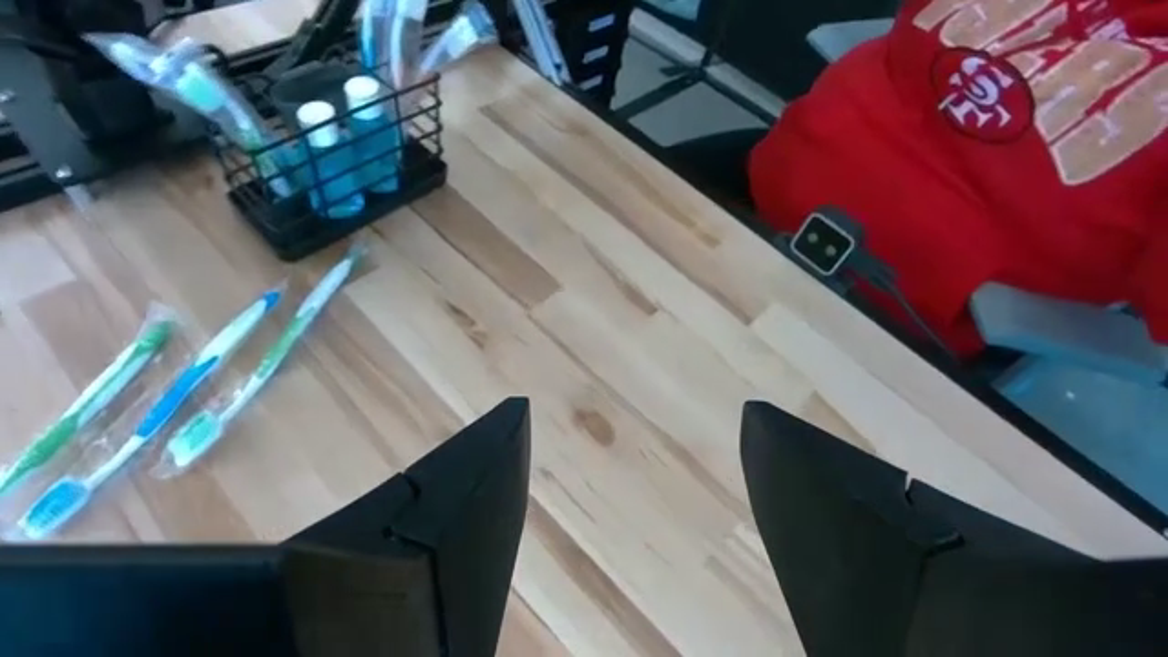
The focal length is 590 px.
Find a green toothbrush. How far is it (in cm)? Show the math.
Location: (205, 427)
Edges: (161, 474), (346, 279)
Span in the image = sqrt((346 - 161)^2 + (474 - 279)^2) = 269 px
Real span ≈ 16.9 cm
Distance = focal length * real span / span in the image = 590 * 16.9 / 269 = 37.1 cm
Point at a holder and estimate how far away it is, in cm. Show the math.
Location: (289, 225)
Edges: (311, 64), (360, 226)
Span in the image = sqrt((360 - 311)^2 + (226 - 64)^2) = 169 px
Real span ≈ 11.6 cm
Distance = focal length * real span / span in the image = 590 * 11.6 / 169 = 40.5 cm
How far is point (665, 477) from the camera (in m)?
0.387
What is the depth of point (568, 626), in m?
0.326
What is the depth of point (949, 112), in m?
0.673
